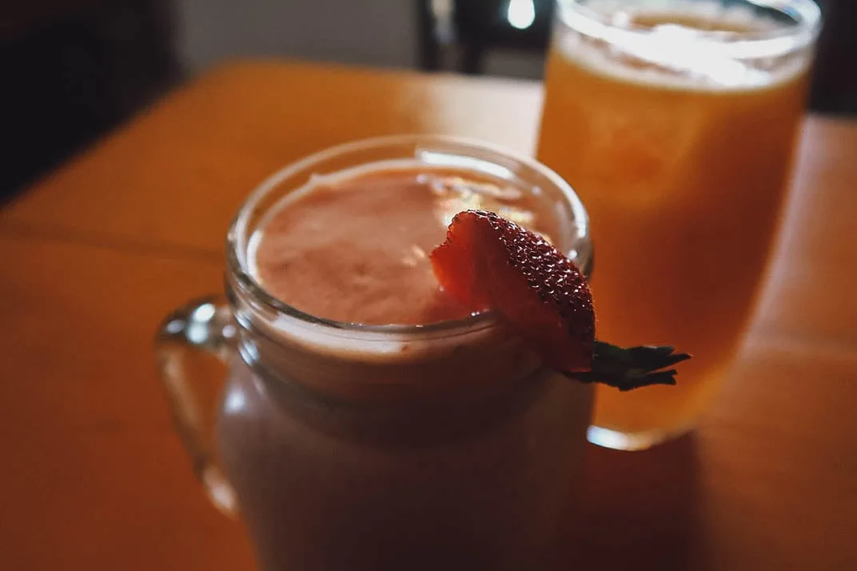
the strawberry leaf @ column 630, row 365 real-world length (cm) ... 2.3
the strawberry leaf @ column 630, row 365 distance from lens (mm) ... 221
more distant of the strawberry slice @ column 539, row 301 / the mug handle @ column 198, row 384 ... mug handle
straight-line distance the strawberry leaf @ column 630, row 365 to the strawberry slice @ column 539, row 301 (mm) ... 23
